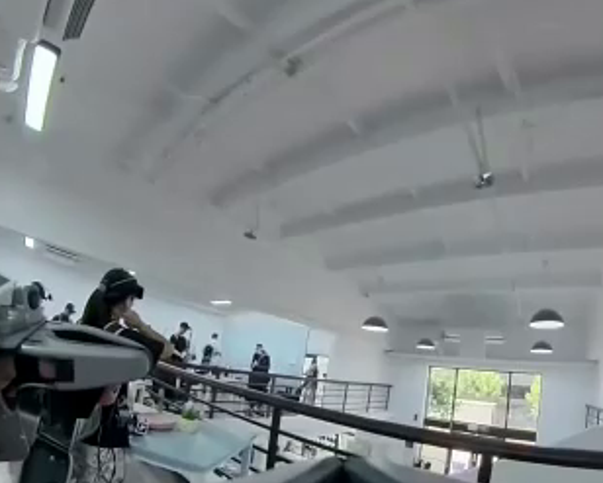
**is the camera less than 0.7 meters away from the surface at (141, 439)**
nope

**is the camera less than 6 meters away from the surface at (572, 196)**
yep

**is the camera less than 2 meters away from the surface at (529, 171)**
nope

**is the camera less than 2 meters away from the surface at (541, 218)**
nope

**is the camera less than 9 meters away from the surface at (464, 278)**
yep

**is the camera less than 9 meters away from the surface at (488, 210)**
yep

